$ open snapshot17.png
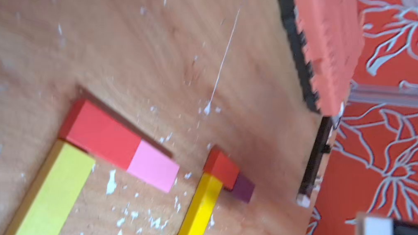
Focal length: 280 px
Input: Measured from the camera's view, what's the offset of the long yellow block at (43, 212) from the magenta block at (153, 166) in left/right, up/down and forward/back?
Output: left: 2.7 inches, then down: 0.9 inches, then back: 2.7 inches
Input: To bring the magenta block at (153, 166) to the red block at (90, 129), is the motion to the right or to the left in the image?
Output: left
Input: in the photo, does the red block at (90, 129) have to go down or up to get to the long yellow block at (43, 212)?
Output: down
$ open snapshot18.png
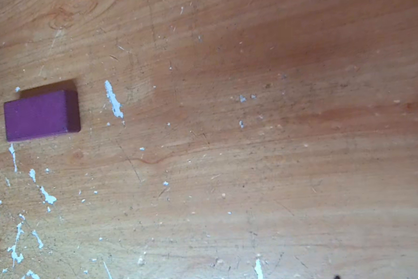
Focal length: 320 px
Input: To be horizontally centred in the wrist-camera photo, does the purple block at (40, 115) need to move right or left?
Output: right
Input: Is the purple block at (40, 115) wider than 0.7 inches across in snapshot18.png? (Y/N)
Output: Y
